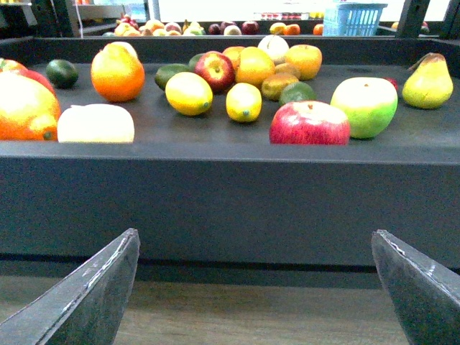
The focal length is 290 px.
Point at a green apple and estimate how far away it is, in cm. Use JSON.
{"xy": [364, 107], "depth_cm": 34.9}
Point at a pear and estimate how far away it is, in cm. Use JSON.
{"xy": [430, 82], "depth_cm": 47.4}
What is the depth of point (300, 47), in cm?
65.1
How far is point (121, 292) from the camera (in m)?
0.09
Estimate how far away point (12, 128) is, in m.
0.29
